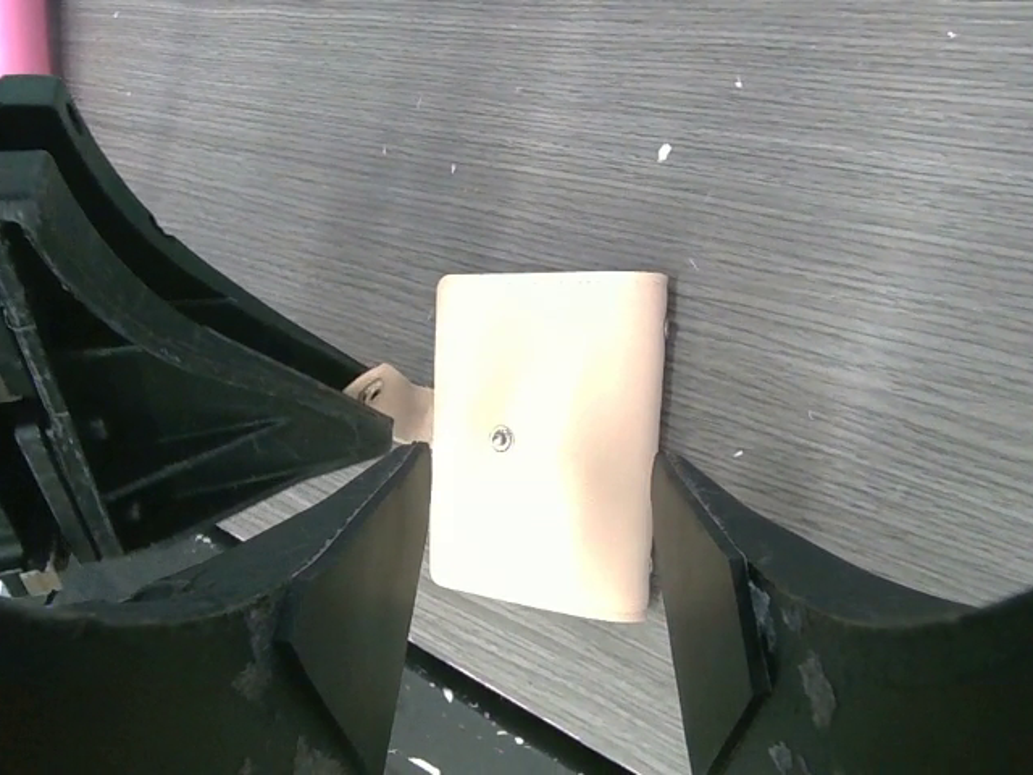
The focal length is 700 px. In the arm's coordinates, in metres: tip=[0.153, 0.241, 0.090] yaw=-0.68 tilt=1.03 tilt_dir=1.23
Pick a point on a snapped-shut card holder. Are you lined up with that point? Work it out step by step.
Snapped-shut card holder: at (546, 338)
Spot straight below the gripper: (659, 459)
Error right in the image ≈ -0.030 m
Error up in the image ≈ 0.037 m
Image right, in the arm's axes = (cos(yaw), sin(yaw)) = (cos(-0.68), sin(-0.68)) = (0.778, -0.629)
Image up, in the arm's axes = (-sin(yaw), cos(yaw)) = (0.629, 0.778)
Move = error right × image right + error up × image up = -0.030 × (0.778, -0.629) + 0.037 × (0.629, 0.778) = (0.000, 0.048) m
New position = tip + move = (0.153, 0.241) + (0.000, 0.048) = (0.153, 0.289) m
Distance to move = √(0.000² + 0.048²) = 0.048 m
Lined up (within 0.02 m)? 0.048 ≥ 0.02, so no
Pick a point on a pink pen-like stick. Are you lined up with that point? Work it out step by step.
Pink pen-like stick: at (4, 33)
Spot straight below the gripper: (659, 459)
Error right in the image ≈ -0.329 m
Error up in the image ≈ 0.206 m
Image right, in the arm's axes = (cos(yaw), sin(yaw)) = (cos(-0.68), sin(-0.68)) = (0.778, -0.629)
Image up, in the arm's axes = (-sin(yaw), cos(yaw)) = (0.629, 0.778)
Move = error right × image right + error up × image up = -0.329 × (0.778, -0.629) + 0.206 × (0.629, 0.778) = (-0.126, 0.367) m
New position = tip + move = (0.153, 0.241) + (-0.126, 0.367) = (0.027, 0.608) m
Distance to move = √((-0.126)² + 0.367²) = 0.388 m
Lined up (within 0.02 m)? 0.388 ≥ 0.02, so no
